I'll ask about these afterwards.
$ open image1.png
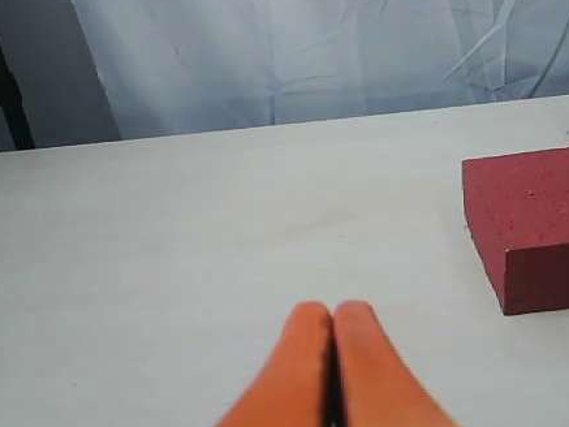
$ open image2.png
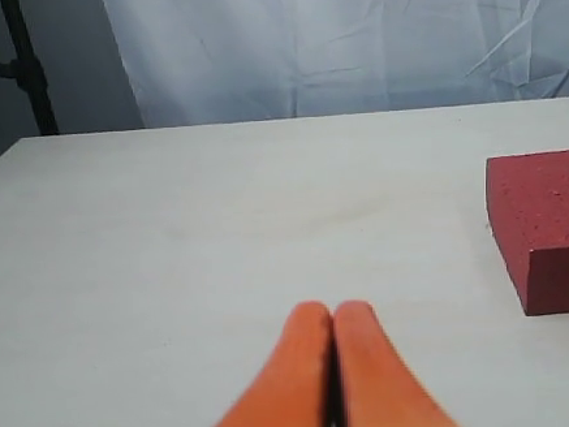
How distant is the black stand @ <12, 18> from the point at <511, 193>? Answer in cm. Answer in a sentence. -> It's about 58.0 centimeters.
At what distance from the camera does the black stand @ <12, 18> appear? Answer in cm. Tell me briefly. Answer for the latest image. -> Somewhere near 72.3 centimeters.
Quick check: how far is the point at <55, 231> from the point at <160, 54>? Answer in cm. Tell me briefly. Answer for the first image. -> Roughly 24.7 centimeters.
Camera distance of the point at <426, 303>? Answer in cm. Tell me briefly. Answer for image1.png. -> About 41.1 centimeters from the camera.
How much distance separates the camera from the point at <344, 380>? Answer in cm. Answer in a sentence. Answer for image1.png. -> The point at <344, 380> sits about 8.9 centimeters away.
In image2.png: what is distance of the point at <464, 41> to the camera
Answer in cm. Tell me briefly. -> 67.1 centimeters.
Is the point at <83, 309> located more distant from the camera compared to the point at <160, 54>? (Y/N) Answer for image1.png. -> N.
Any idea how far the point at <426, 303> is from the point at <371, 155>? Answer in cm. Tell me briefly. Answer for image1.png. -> Looks like 22.3 centimeters.
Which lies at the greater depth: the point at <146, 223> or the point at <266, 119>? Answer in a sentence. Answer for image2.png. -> The point at <266, 119> sits farther back.
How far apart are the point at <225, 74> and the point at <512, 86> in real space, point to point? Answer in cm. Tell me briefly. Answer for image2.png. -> Somewhere around 32.1 centimeters.
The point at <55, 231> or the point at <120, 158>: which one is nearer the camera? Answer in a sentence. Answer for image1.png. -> The point at <55, 231> is nearer.
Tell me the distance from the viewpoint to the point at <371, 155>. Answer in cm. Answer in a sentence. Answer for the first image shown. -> Its depth is about 60.2 centimeters.
